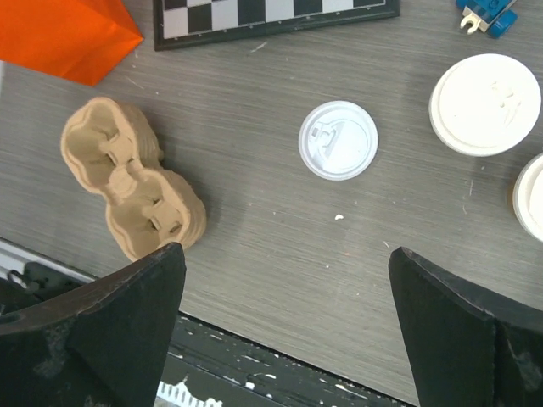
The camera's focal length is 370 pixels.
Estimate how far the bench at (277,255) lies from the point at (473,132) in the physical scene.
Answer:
27 cm
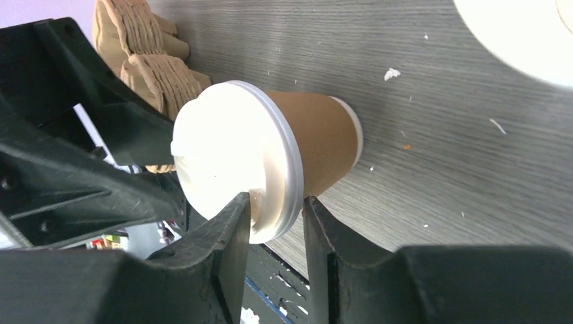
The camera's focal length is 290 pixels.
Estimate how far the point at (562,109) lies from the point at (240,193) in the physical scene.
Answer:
15 cm
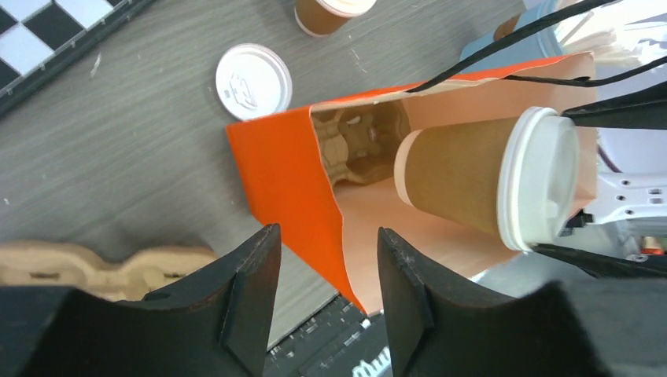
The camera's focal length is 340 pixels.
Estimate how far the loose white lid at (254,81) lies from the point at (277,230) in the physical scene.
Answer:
32 cm
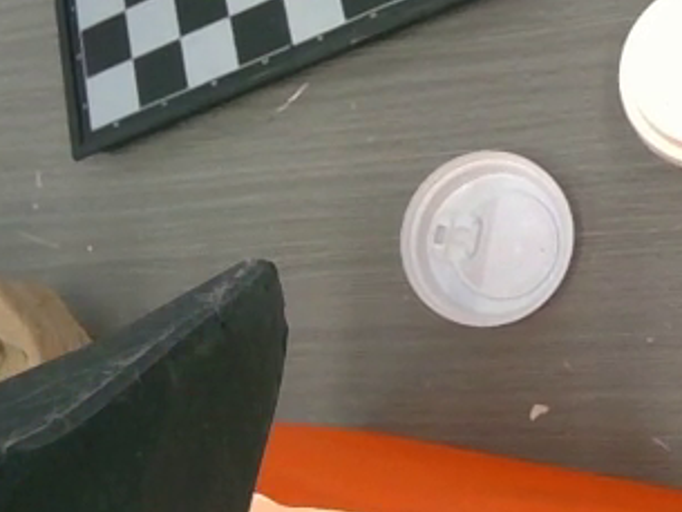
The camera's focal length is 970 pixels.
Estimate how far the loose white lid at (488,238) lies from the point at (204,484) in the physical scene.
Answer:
40 cm
